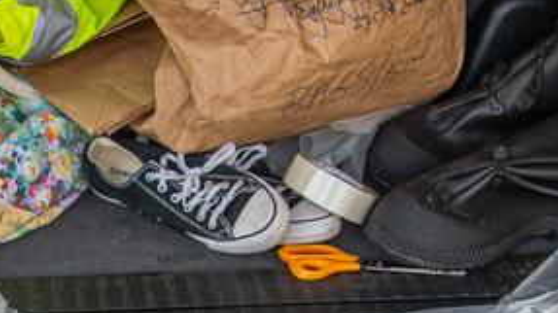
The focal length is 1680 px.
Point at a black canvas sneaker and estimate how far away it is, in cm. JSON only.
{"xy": [191, 197], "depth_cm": 193.7}
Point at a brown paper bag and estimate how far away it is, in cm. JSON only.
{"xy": [105, 78], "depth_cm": 199.7}
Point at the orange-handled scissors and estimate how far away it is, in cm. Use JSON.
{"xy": [339, 263], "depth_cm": 191.6}
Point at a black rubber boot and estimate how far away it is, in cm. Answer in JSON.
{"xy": [537, 74], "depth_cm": 192.8}
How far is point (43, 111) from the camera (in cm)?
197.1
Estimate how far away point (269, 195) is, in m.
1.938
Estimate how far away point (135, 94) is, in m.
1.985
